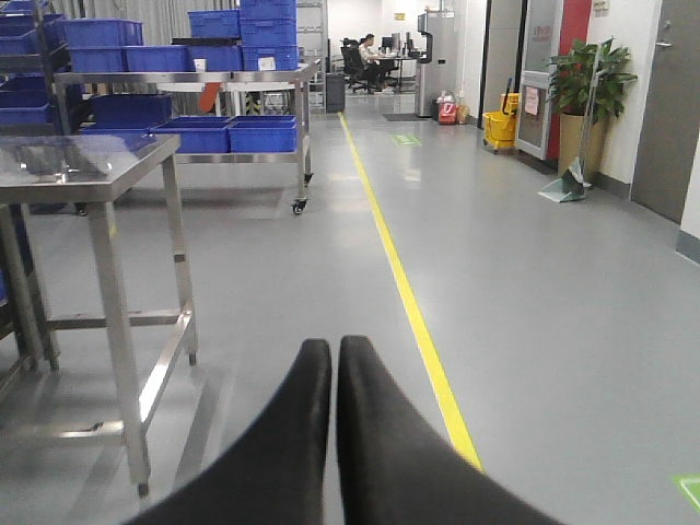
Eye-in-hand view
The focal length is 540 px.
Figure out the depth difference between pixel 383,202 and the closer pixel 237,338
Answer in feet.
Answer:
5.4 feet.
How far back from the lens is pixel 638,265 (feet)?
Answer:
8.6 feet.
Of pixel 69,399 and pixel 424,286, which lies nearer to the camera?
Answer:
Pixel 69,399.
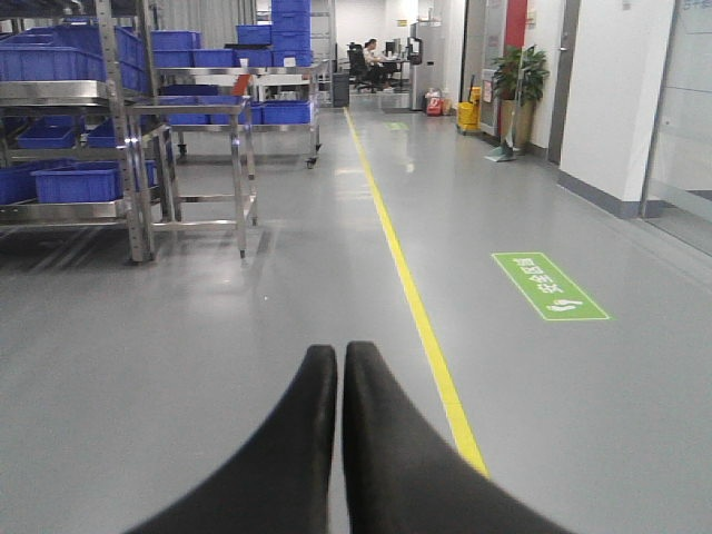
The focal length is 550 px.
Figure out the depth difference between the white wall at 606,100 and the closer steel shelf at 50,91
Answer in feet.
Answer:
3.9 feet.
How far back from the lens is pixel 668,258 (feet)?
Answer:
9.1 feet.
Of pixel 648,457 and pixel 164,187, which lies nearer to the camera?
Answer:
Pixel 648,457.
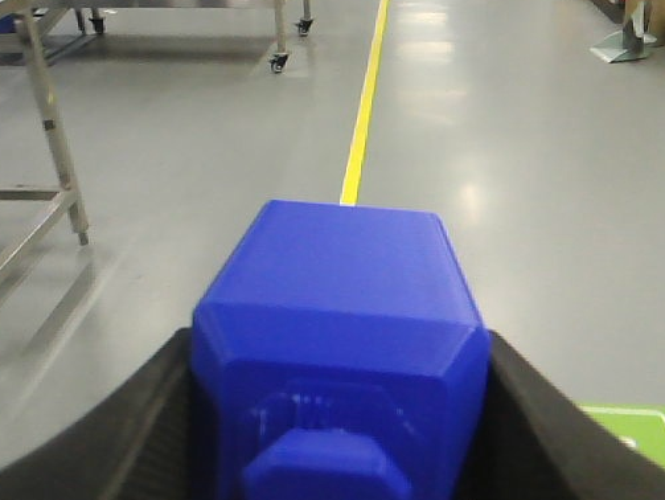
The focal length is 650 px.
How far back from the lens is pixel 550,265 (feet)?
Answer:
6.2 feet.
Of the blue block at 340,300 and pixel 606,126, which lies nearer to the camera?
Answer:
The blue block at 340,300.
